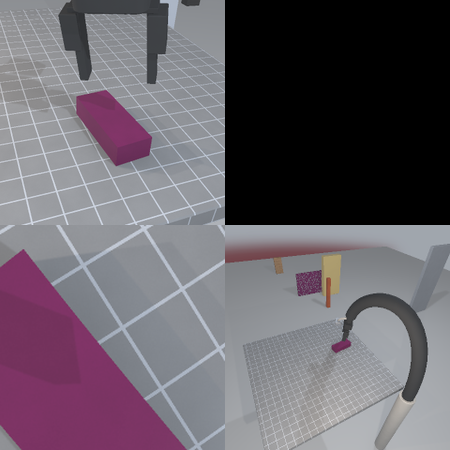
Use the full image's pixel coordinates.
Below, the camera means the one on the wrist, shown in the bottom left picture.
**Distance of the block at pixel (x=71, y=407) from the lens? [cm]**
18.0 centimeters.

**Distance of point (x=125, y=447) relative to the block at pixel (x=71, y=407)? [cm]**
2.8 centimeters.

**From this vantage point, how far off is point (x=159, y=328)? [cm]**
21.7 centimeters.

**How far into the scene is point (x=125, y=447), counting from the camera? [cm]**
18.2 centimeters.

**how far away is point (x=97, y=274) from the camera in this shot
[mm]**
213 millimeters.

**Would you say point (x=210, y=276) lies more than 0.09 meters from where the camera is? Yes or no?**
Yes.

